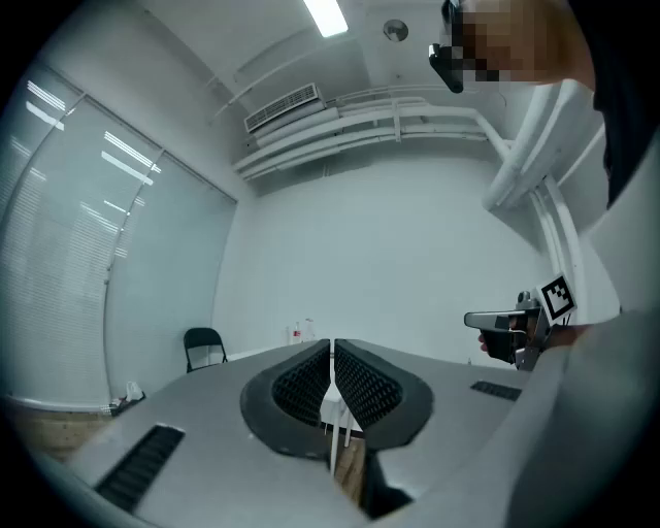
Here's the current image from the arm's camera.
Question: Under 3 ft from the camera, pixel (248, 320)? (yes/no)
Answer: No.

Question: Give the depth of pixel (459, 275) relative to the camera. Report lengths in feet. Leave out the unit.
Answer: 3.4

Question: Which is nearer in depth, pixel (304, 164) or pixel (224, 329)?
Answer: pixel (224, 329)

